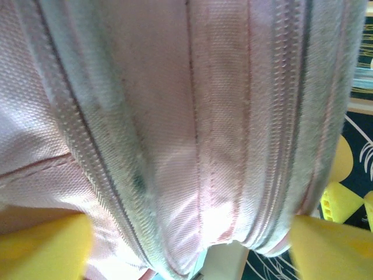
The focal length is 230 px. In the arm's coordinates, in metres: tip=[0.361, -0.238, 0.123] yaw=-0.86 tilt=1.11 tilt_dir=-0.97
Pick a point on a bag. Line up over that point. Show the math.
Bag: at (204, 116)
Spot straight below the gripper: (173, 218)
Error right in the image ≈ 0.017 m
Error up in the image ≈ 0.041 m
Image right, in the arm's axes = (cos(yaw), sin(yaw)) = (cos(-0.86), sin(-0.86)) = (0.652, -0.758)
Image up, in the arm's axes = (-sin(yaw), cos(yaw)) = (0.758, 0.652)
Move = error right × image right + error up × image up = 0.017 × (0.652, -0.758) + 0.041 × (0.758, 0.652) = (0.042, 0.014) m
Goal = tip + move = (0.361, -0.238) + (0.042, 0.014) = (0.403, -0.224) m
Distance to move = √(0.042² + 0.014²) = 0.044 m
Lined up before the move (within 0.02 m)? 0.044 ≥ 0.02, so no
